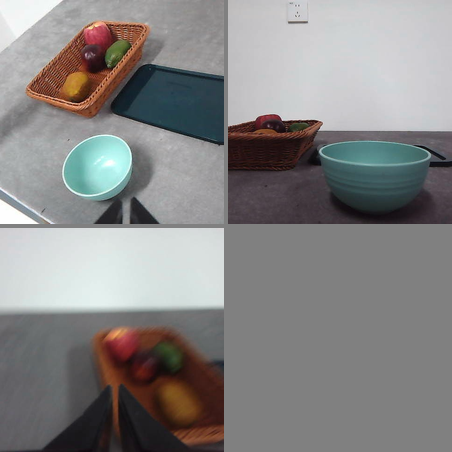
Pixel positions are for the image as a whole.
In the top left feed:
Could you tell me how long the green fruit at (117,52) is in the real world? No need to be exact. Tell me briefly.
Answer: Roughly 3 inches at its longest.
